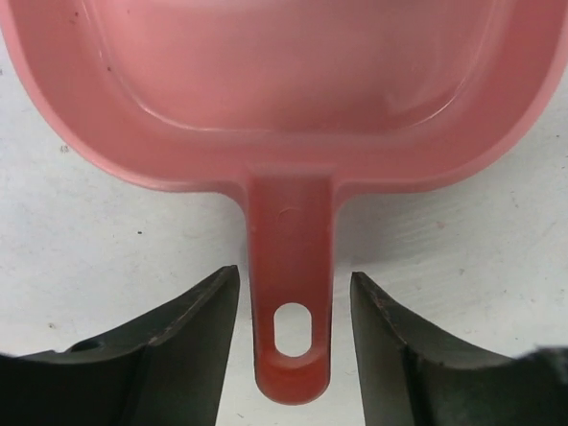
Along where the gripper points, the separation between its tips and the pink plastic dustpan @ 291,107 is 0.032 m.
